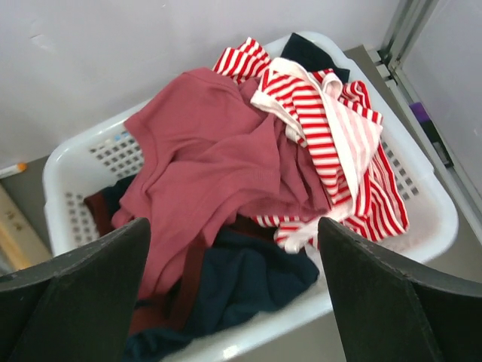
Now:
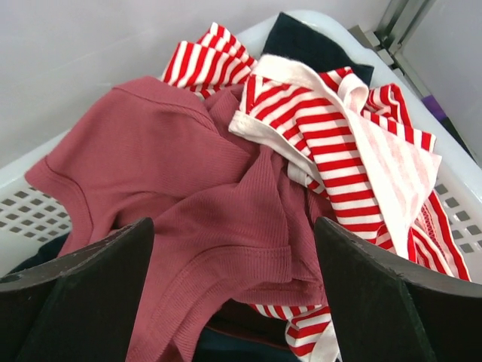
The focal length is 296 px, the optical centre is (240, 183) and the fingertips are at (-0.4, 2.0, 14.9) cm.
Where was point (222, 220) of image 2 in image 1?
[240, 154]
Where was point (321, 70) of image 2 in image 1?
[314, 70]
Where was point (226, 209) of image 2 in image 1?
[243, 147]
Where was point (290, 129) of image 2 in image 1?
[288, 103]
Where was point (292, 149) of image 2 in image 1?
[288, 116]
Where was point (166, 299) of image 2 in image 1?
[200, 204]
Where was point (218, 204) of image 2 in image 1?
[238, 144]
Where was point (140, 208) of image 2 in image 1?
[189, 150]
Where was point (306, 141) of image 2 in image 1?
[296, 110]
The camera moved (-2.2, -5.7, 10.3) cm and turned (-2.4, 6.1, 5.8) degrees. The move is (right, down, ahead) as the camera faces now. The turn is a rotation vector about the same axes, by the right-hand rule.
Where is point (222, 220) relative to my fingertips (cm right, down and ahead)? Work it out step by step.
Match in image 1: (240, 154)
Lens distortion: small
With the camera's turn undone = (240, 154) rotated by (2.4, -6.1, -5.8) degrees = (205, 143)
Shift in y = 143 − 220 = -77 px
Pixels from centre = 143 − 183 = -40 px
Depth = (focal length × move down − pixels from centre × move ahead) / shift = (296 × (-5.7) − (-40) × 10.3) / (-77) = (-1687.2 − (-412)) / (-77) = -1275.2 / (-77) = 16.6 cm
Right of the camera = (x − centre x) × depth / focal length = (222 − 240) × 16.6 / 296 = -1.0 cm
Down from the camera = (y − centre y) × depth / focal length = (220 − 183) × 16.6 / 296 = 2.1 cm
Offset = (right, down, depth) − fingertips = (-1.0, 2.1, 16.6) − (-0.4, 2.0, 14.9) = (-0.6, 0.1, 1.7) cm
Between the fingers? maybe
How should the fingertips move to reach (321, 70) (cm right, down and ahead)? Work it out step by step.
Match in image 1: (314, 70)
Lens distortion: small
With the camera's turn undone = (314, 70) rotated by (2.4, -6.1, -5.8) degrees = (270, 52)
Shift in x = 270 − 321 = -51 px
Pixels from centre = 270 − 240 = 30 px
Depth = (focal length × move right − pixels from centre × move ahead) / shift = (296 × (-2.2) − 30 × 10.3) / (-51) = (-651.2 − 309) / (-51) = -960.2 / (-51) = 18.8 cm
Right of the camera = (x − centre x) × depth / focal length = (321 − 240) × 18.8 / 296 = 5.1 cm
Down from the camera = (y − centre y) × depth / focal length = (70 − 183) × 18.8 / 296 = -7.2 cm
Offset = (right, down, depth) − fingertips = (5.1, -7.2, 18.8) − (-0.4, 2.0, 14.9) = (5.5, -9.2, 3.9) cm
Between the fingers? no
